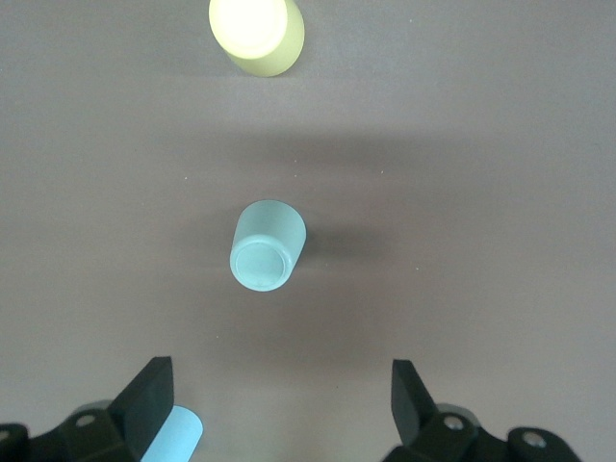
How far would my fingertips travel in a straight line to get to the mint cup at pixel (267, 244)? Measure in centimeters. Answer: approx. 17.0 cm
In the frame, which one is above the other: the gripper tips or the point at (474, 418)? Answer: the gripper tips
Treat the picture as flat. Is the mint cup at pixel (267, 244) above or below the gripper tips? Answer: above
